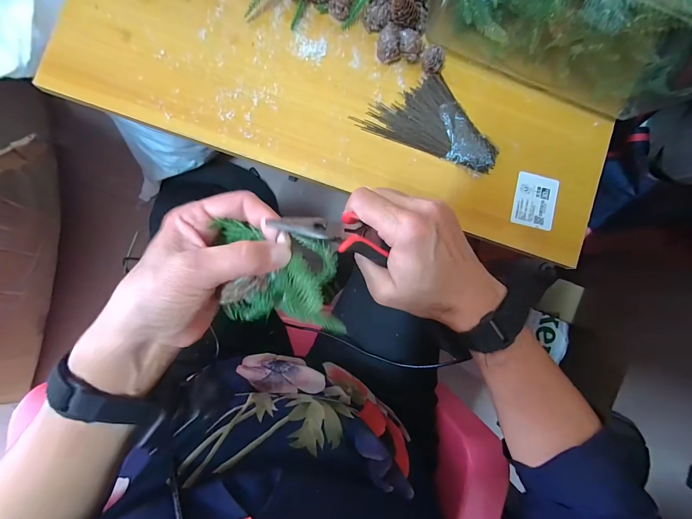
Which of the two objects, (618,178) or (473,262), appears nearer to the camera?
(473,262)

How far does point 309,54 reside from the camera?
33.0cm

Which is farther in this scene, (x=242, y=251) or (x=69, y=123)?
(x=69, y=123)

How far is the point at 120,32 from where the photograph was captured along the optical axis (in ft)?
1.02

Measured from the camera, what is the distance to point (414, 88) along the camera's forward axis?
1.104ft

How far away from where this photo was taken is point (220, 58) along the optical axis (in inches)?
12.66

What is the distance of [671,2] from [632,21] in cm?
2.6

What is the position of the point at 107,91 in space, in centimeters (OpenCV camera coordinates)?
(-23.6, -16.6, 30.7)

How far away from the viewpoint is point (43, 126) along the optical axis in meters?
0.65

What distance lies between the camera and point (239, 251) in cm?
17.8

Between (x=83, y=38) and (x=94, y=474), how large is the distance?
38.9cm

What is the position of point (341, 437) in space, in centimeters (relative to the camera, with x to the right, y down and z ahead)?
(-0.4, 15.3, 26.7)

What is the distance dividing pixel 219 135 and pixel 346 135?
0.13 metres

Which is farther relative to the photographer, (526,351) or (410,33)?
(410,33)

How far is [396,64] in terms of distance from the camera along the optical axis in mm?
338

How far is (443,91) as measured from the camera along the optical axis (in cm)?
33.6

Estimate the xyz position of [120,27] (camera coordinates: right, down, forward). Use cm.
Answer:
(-22.7, -23.3, 31.2)

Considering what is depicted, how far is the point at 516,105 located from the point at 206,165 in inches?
25.49

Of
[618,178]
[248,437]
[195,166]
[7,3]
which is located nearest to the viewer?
[248,437]

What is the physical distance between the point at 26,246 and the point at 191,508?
0.57 meters

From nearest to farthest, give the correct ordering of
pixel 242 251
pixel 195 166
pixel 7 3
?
pixel 242 251 < pixel 7 3 < pixel 195 166

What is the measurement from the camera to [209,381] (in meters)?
0.22

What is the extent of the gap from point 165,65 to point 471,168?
1.098 ft
